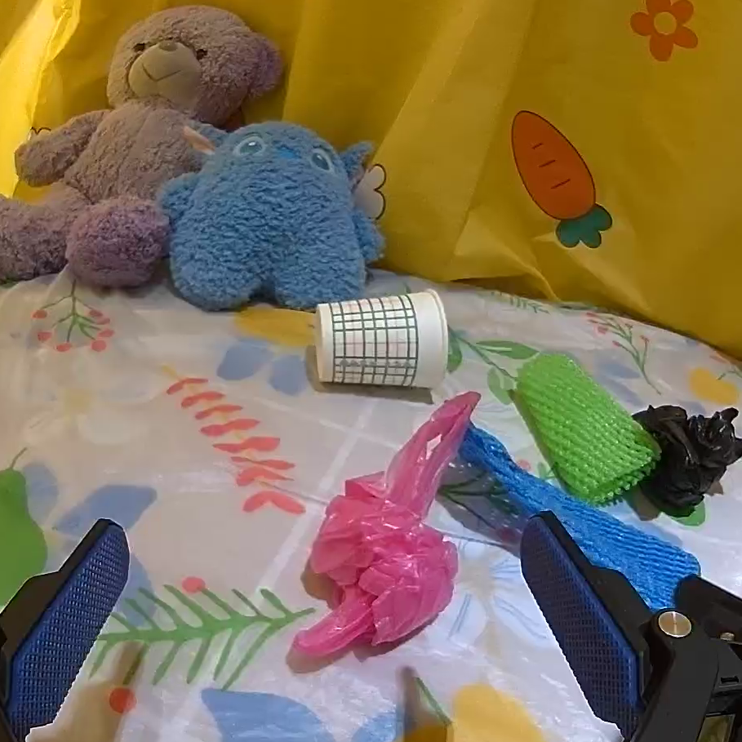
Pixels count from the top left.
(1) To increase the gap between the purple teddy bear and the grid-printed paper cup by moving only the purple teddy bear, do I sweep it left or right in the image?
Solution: Left.
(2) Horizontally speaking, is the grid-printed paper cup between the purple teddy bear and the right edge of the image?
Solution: Yes.
